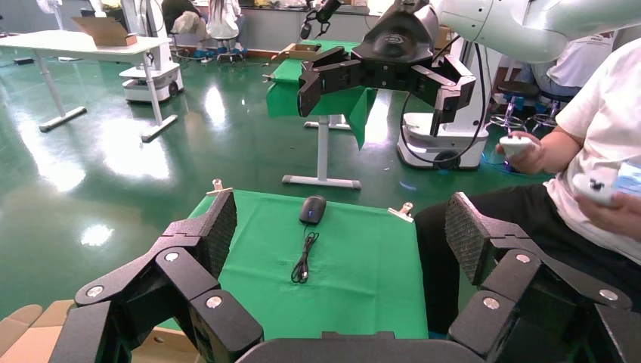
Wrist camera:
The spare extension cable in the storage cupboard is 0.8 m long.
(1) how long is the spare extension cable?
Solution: 0.8 m
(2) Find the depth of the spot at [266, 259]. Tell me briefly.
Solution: Somewhere near 2.5 feet.
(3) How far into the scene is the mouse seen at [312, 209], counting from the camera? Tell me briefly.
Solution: Depth: 2.9 feet.
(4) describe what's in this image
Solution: A robot gripper's view of a workshop with a computer mouse on a cloth-covered table, other robot arms behind it, and a person at the right holding handheld controllers.
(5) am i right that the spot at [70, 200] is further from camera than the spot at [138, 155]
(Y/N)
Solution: N
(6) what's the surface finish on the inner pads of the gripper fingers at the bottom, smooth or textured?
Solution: Textured
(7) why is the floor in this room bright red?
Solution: It isn't, the floor is green.
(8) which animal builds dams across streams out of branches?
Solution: The beaver
